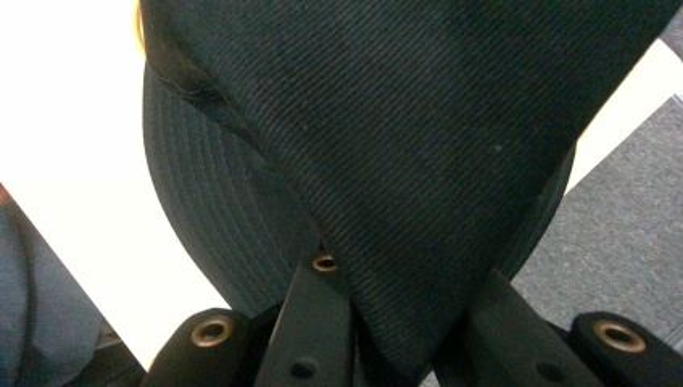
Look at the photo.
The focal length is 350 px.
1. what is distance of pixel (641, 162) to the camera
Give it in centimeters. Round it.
102 centimeters.
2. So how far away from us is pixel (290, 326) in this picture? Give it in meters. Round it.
0.06 meters.
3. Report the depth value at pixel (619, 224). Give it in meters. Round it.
1.00 meters.
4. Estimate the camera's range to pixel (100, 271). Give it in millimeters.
330 millimeters.
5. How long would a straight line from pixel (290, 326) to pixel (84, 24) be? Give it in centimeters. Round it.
44 centimeters.
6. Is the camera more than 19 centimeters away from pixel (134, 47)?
Yes.
